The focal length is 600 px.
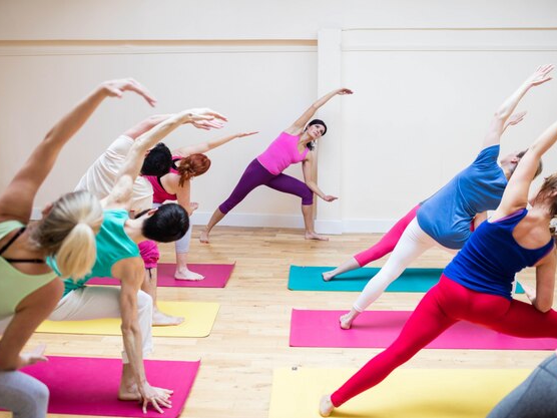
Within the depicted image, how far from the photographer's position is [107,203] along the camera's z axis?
8.32ft

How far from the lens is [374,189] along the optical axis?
5.86 metres

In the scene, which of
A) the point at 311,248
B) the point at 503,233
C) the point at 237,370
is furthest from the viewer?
the point at 311,248

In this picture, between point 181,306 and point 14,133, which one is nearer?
point 181,306

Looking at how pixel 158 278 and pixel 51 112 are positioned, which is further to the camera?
pixel 51 112

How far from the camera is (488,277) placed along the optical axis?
2.30 metres

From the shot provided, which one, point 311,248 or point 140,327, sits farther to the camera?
point 311,248

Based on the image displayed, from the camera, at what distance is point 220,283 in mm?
4276

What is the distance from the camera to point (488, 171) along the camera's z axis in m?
3.09

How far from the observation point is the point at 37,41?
232 inches

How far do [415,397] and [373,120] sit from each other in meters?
3.51

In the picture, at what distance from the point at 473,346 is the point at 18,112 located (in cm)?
498

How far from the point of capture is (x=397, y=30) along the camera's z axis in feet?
18.3

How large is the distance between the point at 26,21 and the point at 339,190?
3.49m

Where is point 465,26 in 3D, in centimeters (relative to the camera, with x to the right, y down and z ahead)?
(173, -169, 554)

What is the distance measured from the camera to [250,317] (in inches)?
145

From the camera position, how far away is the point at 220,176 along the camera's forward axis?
19.8 ft

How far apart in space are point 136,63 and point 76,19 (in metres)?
0.71

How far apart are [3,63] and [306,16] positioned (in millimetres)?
3081

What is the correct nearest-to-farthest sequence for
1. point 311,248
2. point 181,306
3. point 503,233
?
point 503,233
point 181,306
point 311,248

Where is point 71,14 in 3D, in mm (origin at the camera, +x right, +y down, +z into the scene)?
(-2021, -1899, 5801)

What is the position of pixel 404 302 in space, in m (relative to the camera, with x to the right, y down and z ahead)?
(0.83, 0.62, 3.95)

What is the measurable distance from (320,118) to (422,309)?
139 inches
